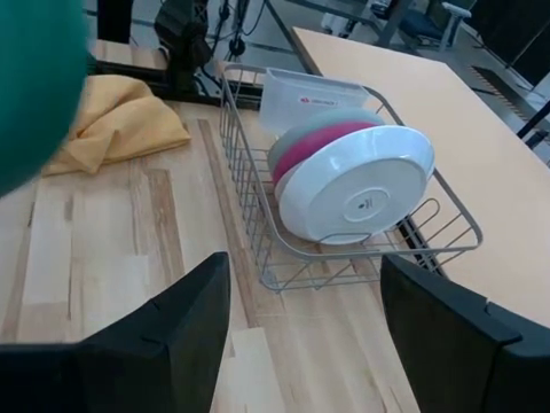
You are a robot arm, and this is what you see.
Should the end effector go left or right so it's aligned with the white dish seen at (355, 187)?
Right.
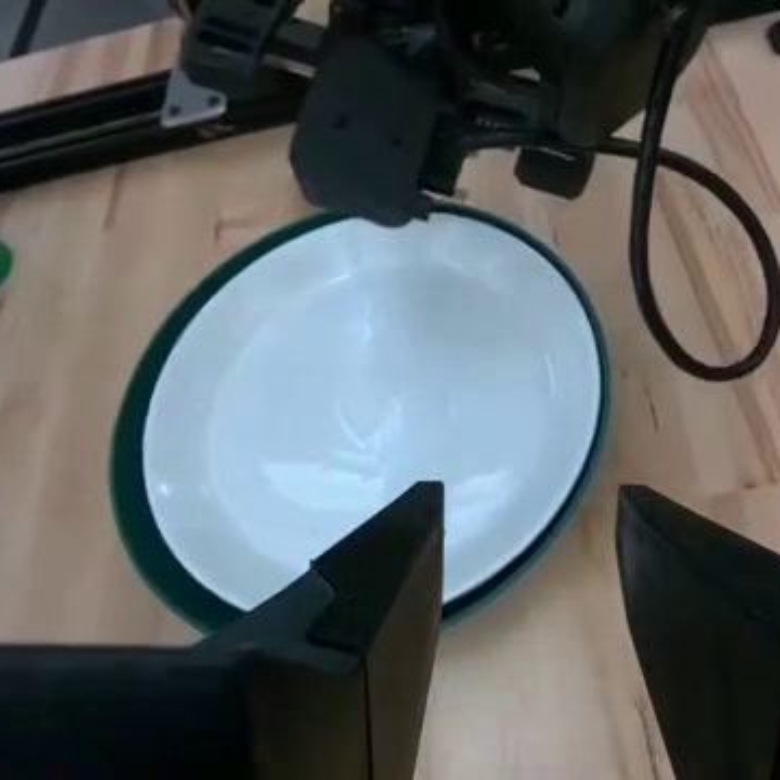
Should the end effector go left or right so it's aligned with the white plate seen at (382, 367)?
Left.
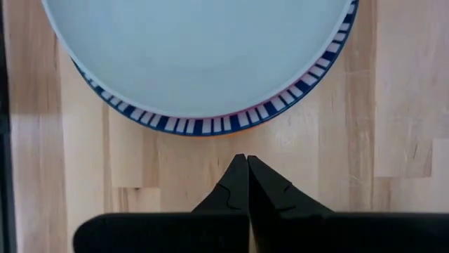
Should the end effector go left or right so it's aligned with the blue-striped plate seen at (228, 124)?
Left.
